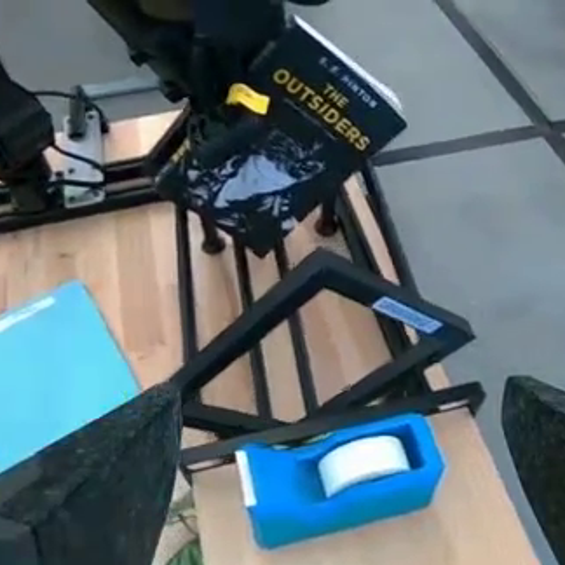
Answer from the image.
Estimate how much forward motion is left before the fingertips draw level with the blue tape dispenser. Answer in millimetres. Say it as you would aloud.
One hundred ninety-four millimetres.
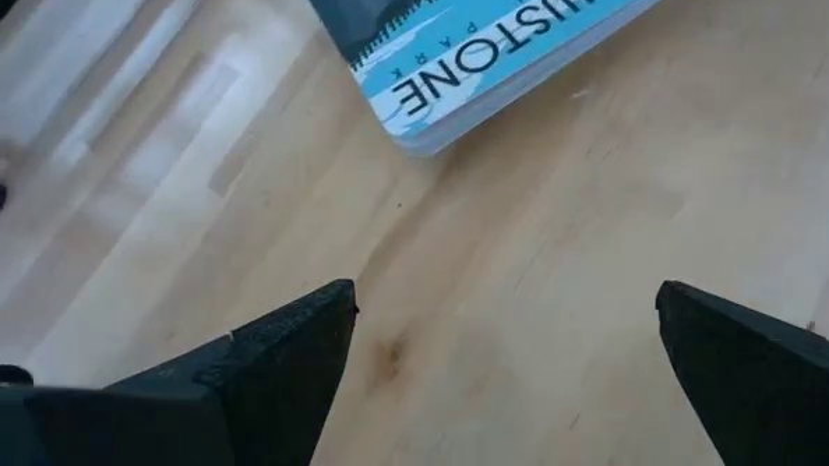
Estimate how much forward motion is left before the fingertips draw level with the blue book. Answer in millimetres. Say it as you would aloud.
Eighty-five millimetres.
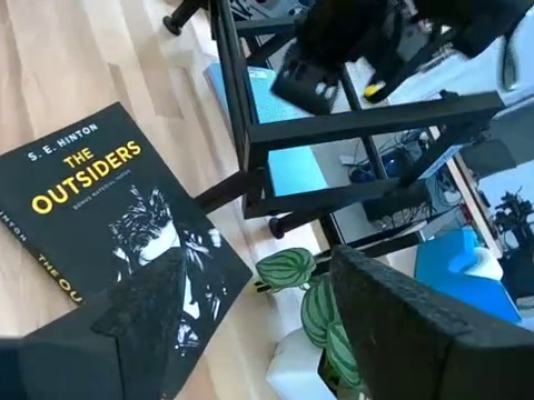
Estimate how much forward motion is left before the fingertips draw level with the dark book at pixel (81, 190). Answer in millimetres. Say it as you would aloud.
One hundred sixty-two millimetres.
